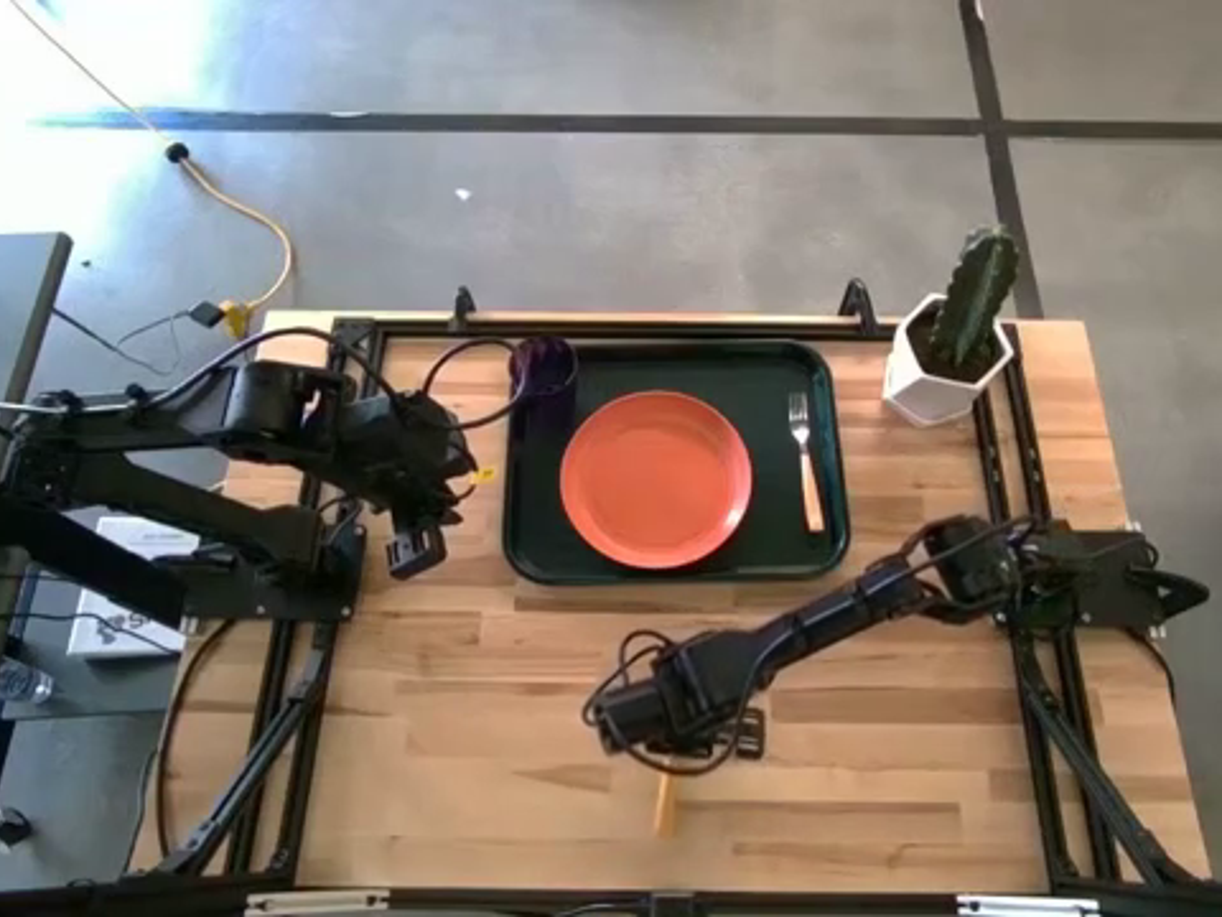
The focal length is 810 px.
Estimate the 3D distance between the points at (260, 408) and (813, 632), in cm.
48.8
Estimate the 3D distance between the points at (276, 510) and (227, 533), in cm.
6.3
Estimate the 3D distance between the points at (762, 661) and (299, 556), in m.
0.530
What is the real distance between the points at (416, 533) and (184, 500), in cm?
27.1
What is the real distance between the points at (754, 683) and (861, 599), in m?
0.121
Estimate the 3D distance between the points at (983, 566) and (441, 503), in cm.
49.9
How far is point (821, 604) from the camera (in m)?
0.716
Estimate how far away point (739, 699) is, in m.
0.727
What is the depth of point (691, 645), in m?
0.754
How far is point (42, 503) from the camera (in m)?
0.709
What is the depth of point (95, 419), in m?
0.643
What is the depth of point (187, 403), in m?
0.635
